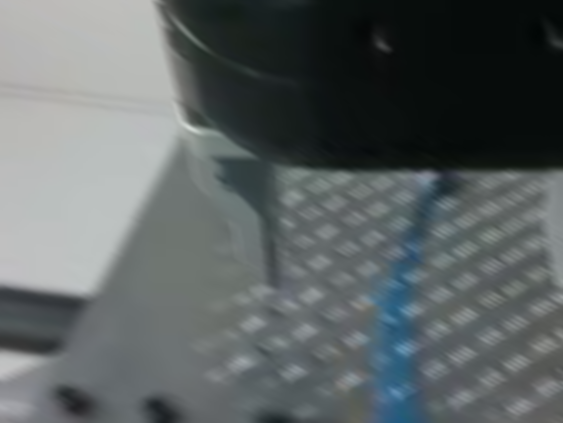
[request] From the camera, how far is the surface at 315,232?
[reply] 34.5 centimetres.
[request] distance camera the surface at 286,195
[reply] 36.6 centimetres.
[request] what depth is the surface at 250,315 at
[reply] 30.9 centimetres.
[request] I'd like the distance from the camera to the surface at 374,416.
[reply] 27.0 centimetres.
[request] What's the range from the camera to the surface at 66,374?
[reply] 28.8 centimetres.
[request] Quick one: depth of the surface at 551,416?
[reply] 26.7 centimetres.
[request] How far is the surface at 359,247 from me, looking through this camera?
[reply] 33.8 centimetres.
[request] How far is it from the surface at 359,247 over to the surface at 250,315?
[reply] 5.9 centimetres.
